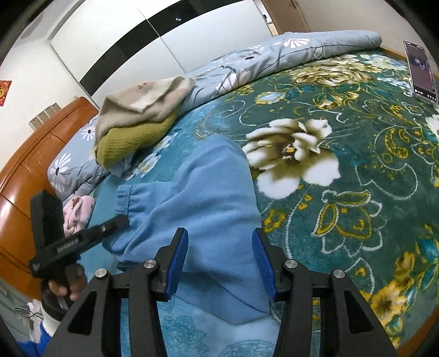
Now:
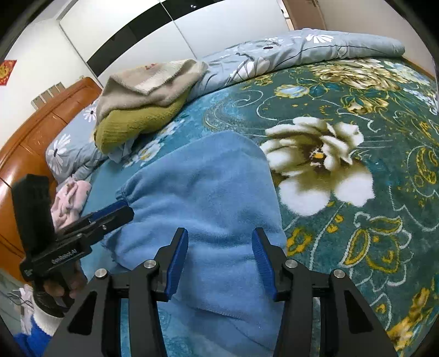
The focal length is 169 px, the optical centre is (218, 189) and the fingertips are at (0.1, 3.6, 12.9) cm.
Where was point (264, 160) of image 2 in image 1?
[245, 160]
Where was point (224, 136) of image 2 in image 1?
[212, 144]
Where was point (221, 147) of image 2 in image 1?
[209, 155]
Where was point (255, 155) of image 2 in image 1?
[238, 158]
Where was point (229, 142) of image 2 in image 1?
[217, 149]
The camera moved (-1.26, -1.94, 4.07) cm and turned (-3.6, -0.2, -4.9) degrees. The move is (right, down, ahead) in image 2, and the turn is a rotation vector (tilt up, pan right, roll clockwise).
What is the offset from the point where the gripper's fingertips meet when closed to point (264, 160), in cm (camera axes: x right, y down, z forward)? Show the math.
Match in image 1: (245, 160)
Lens distortion: too large to triangulate
Depth by eye ≈ 15.5 cm
Right of the camera ≈ 4.3 cm
Down from the camera ≈ -2.8 cm
Offset = (right, down, depth) − fingertips = (4.3, -2.8, 15.5) − (0.1, 3.6, 12.9) = (4.2, -6.4, 2.6) cm
Between the fingers? no
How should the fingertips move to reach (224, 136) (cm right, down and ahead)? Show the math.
Match in image 1: (212, 144)
Lens distortion: small
Without the rotation = (212, 144) rotated by (3.6, 0.2, 4.9) degrees = (217, 132)
Parallax in x = 217 − 224 = -7 px, too small to triangulate
Depth by eye ≈ 15.6 cm
Right of the camera = (x − centre x) × depth ÷ focal length = (224 − 218) × 15.6 ÷ 169 = 0.6 cm
Down from the camera = (y − centre y) × depth ÷ focal length = (136 − 189) × 15.6 ÷ 169 = -4.9 cm
Offset = (right, down, depth) − fingertips = (0.6, -4.9, 15.6) − (0.1, 3.6, 12.9) = (0.5, -8.5, 2.7) cm
Between the fingers? no
